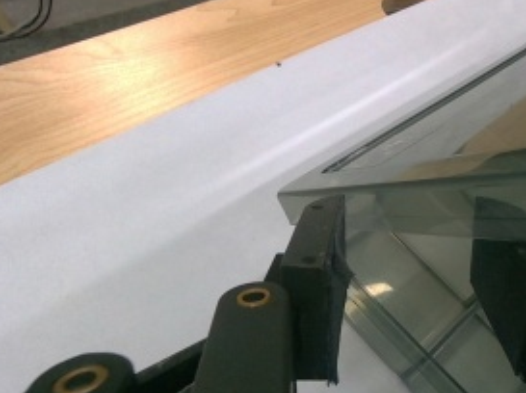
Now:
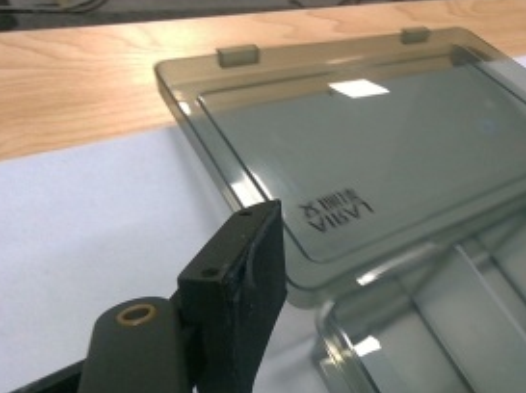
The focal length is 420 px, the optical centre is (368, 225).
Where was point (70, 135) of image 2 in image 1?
[69, 146]
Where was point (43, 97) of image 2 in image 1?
[37, 119]
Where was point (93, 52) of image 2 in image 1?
[66, 71]
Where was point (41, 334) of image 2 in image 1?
[96, 293]
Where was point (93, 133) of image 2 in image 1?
[87, 140]
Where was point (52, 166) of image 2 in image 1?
[65, 171]
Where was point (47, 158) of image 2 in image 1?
[59, 166]
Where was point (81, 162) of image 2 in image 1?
[87, 163]
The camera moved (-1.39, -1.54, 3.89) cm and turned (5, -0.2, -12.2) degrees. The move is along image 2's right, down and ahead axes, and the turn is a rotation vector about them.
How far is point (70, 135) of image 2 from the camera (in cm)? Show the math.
In image 1: (69, 146)
Lens distortion: small
Corrected for the turn = (69, 146) rotated by (-5, 0.2, 12.2) degrees = (96, 124)
Disparity in x = 96 - 70 = 26 px
Pixels from centre = 96 - 368 = -272 px
Depth = (focal length · move right - pixels from centre · move ahead) / disparity = (420 · (-1.39) - (-272) · 3.89) / 26 = (-583.8 - (-1058.08)) / 26 = 474.28 / 26 = 18.2 cm
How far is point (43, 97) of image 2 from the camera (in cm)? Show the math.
In image 1: (37, 119)
Lens distortion: small
Corrected for the turn = (37, 119) rotated by (-5, 0.2, 12.2) degrees = (73, 92)
Disparity in x = 73 - 43 = 30 px
Pixels from centre = 73 - 368 = -295 px
Depth = (focal length · move right - pixels from centre · move ahead) / disparity = (420 · (-1.39) - (-295) · 3.89) / 30 = (-583.8 - (-1147.55)) / 30 = 563.75 / 30 = 18.8 cm
